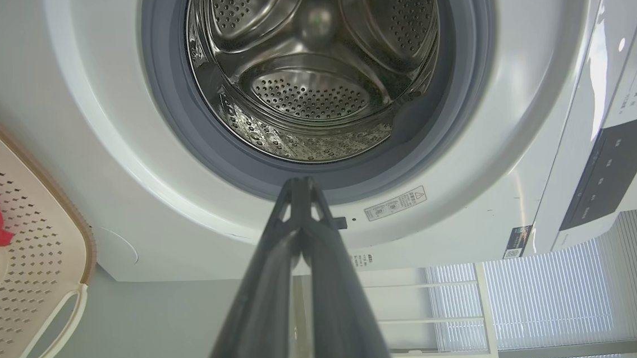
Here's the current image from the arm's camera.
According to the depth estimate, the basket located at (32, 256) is 0.367 metres from the camera.
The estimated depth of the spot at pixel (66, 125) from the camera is 0.311 metres.
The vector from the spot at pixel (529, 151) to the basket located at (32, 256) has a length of 0.659 metres.
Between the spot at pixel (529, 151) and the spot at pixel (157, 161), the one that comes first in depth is the spot at pixel (529, 151).
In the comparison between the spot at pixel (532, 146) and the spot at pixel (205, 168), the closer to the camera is the spot at pixel (532, 146).
